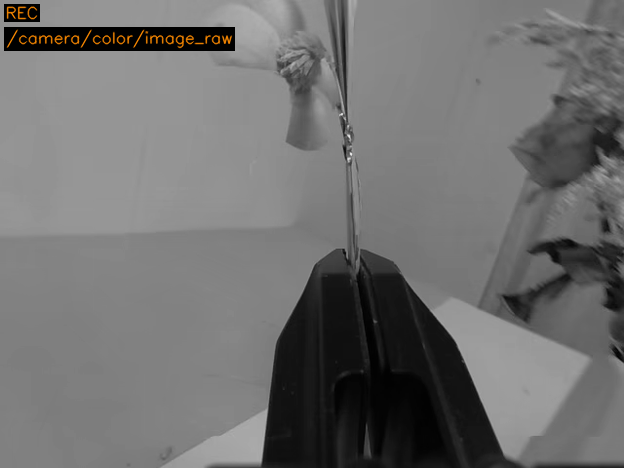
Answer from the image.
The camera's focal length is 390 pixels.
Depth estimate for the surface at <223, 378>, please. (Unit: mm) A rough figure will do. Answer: about 335 millimetres
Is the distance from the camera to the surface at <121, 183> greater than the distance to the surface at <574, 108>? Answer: yep
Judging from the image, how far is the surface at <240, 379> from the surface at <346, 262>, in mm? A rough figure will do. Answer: about 291 millimetres
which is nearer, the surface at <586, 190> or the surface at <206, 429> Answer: the surface at <586, 190>
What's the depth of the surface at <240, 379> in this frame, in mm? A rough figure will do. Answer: about 339 millimetres
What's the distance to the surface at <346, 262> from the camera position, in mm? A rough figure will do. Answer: about 83 millimetres
